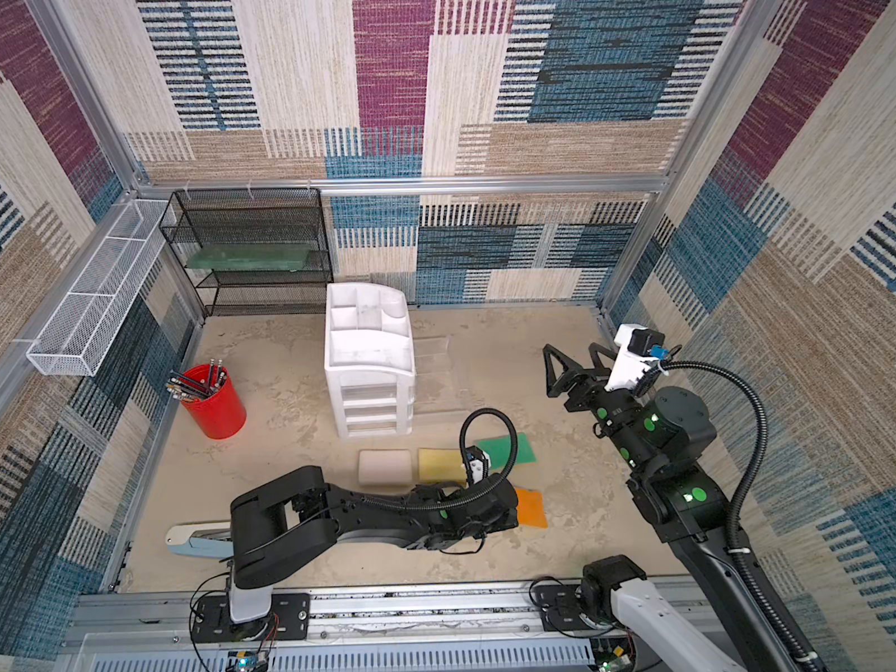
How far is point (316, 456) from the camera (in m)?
0.95
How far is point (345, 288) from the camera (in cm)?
91.9
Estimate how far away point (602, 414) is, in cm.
58.0
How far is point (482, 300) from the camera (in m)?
1.27
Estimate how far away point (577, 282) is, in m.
1.22
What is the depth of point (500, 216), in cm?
105.8
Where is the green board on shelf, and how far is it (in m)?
(293, 259), 0.951 m
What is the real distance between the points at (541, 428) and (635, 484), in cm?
48.6
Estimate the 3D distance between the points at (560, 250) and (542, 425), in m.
0.48
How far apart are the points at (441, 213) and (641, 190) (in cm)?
47.5
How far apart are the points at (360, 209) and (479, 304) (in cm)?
46.7
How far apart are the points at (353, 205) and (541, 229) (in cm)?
48.6
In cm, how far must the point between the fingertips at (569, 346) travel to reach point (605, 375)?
10.1
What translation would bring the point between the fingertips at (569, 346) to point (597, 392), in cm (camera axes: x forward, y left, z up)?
-8.2, -0.4, -6.3
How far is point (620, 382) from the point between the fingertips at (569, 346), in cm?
10.4
